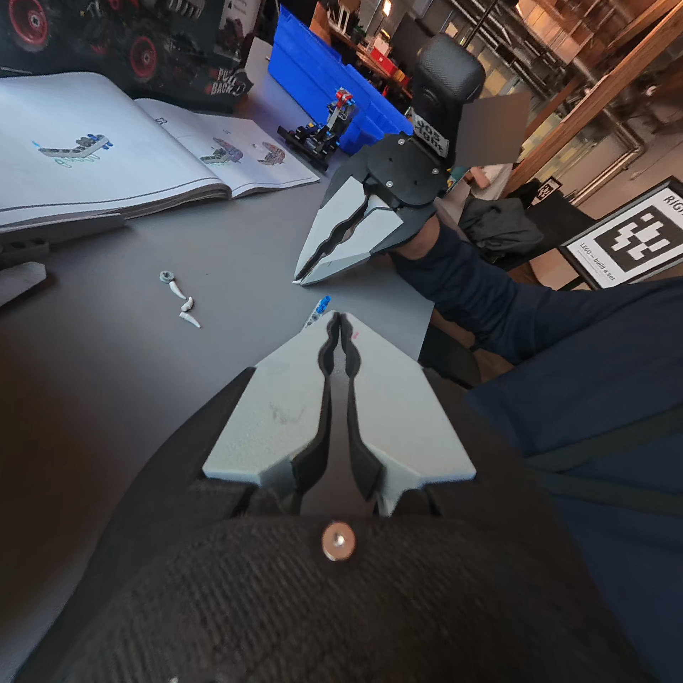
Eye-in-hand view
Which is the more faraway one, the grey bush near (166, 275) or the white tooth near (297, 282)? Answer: the white tooth
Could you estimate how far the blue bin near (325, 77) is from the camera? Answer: 54.6 centimetres
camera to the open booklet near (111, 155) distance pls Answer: 20.2 centimetres
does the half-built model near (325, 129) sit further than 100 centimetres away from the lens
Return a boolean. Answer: false
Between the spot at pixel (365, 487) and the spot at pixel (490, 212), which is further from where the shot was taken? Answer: the spot at pixel (490, 212)
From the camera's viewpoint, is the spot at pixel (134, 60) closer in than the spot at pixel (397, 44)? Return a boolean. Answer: true
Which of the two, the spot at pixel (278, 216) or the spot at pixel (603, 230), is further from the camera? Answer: the spot at pixel (603, 230)
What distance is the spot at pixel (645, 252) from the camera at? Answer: 83.1 centimetres
